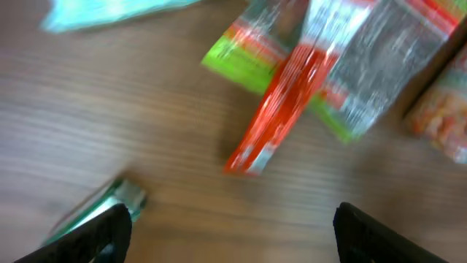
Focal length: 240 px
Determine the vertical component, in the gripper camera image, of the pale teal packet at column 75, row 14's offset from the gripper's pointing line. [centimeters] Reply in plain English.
Approximately 7.3 centimetres up.
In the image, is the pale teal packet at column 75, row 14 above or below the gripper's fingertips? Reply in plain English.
In the image, the pale teal packet at column 75, row 14 is above the gripper's fingertips.
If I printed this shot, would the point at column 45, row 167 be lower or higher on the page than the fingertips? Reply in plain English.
In the shot, the point at column 45, row 167 appears higher than the fingertips.
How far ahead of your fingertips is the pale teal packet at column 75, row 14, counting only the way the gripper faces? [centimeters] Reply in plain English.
Approximately 9.0 centimetres.
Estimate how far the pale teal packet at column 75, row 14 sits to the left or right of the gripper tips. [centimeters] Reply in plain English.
Maybe 9.7 centimetres to the left.
